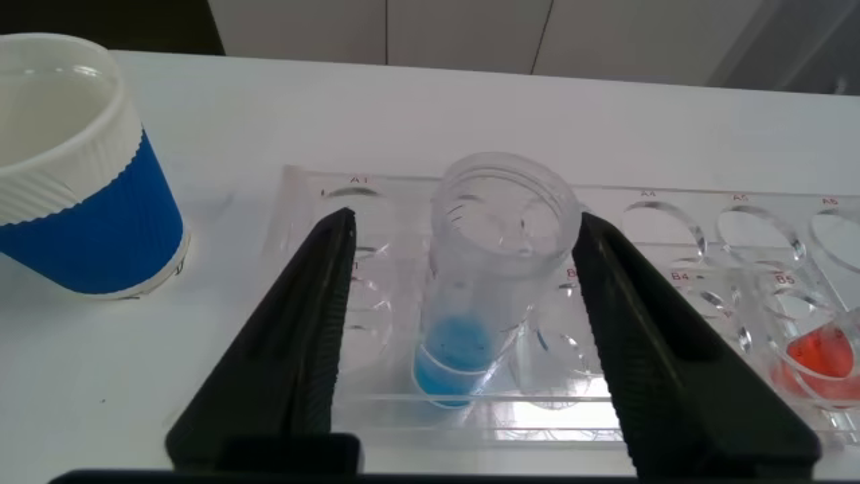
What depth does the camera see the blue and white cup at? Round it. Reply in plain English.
By my estimate, the blue and white cup is 0.15m from the camera.
